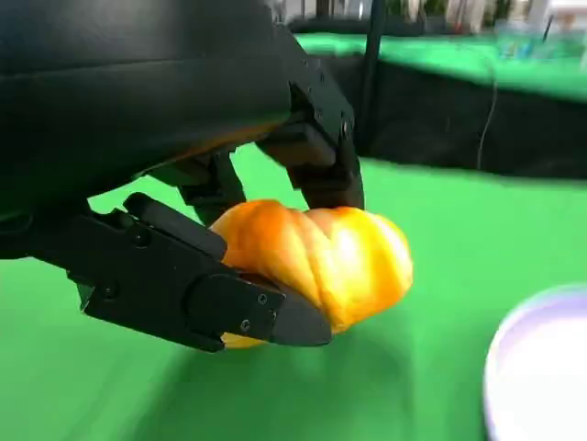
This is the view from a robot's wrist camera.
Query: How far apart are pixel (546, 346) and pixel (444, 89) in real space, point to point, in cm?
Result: Best guess: 58.7 cm.
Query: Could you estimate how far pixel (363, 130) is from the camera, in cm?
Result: It's 72.2 cm away.
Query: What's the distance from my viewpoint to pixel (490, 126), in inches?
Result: It's about 26.6 in away.
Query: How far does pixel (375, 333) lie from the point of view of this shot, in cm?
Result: Its depth is about 21.3 cm.
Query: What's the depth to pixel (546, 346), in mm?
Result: Depth: 188 mm.
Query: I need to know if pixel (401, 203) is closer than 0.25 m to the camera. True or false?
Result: False
